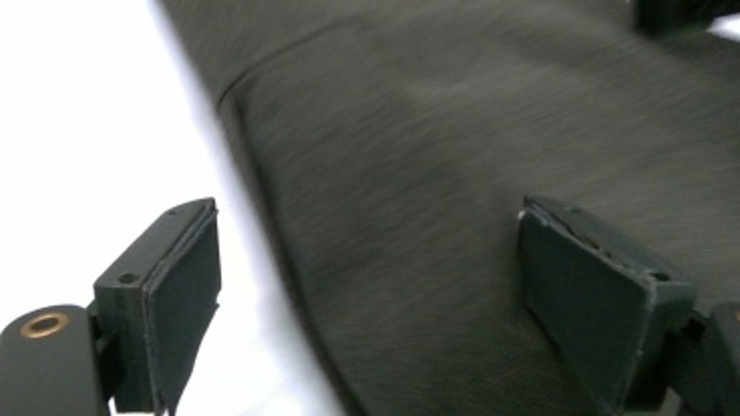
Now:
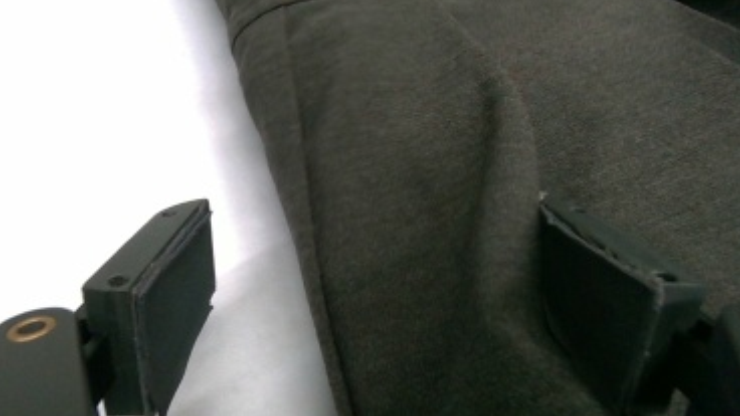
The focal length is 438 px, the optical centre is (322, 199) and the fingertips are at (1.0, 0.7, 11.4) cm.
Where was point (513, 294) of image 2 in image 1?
[497, 292]
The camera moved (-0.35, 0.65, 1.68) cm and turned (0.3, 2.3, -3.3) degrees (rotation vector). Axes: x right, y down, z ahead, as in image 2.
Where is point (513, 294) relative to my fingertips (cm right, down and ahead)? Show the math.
Match in image 1: (497, 292)
Lens distortion: small
Corrected for the turn = (497, 292) rotated by (-0.3, -2.3, 3.3) degrees = (472, 302)
Shift in x = 472 − 513 = -41 px
Pixels from centre = 472 − 322 = 150 px
Depth = (focal length × move right − pixels from centre × move ahead) ÷ shift = (438 × (-0.35) − 150 × 1.68) ÷ (-41) = (-153.3 − 252) ÷ (-41) = -405.3 ÷ (-41) = 9.9 cm
Right of the camera = (x − centre x) × depth ÷ focal length = (513 − 322) × 9.9 ÷ 438 = 4.3 cm
Down from the camera = (y − centre y) × depth ÷ focal length = (294 − 199) × 9.9 ÷ 438 = 2.1 cm
From the fingertips = (right, down, depth) − fingertips = (4.3, 2.1, 9.9) − (1.0, 0.7, 11.4) = (3.3, 1.4, -1.5) cm
Between the fingers? maybe
